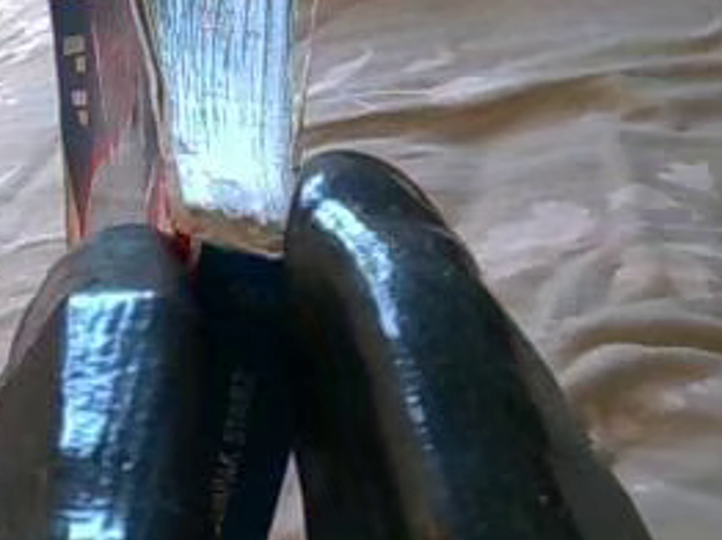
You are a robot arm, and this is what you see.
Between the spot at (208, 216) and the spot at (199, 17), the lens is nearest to the spot at (208, 216).
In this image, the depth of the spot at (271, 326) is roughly 82 mm.
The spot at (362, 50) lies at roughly 740 mm from the camera.
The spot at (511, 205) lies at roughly 569 mm from the camera.
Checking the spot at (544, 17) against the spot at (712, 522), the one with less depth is the spot at (712, 522).
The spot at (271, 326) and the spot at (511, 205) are 495 mm apart.
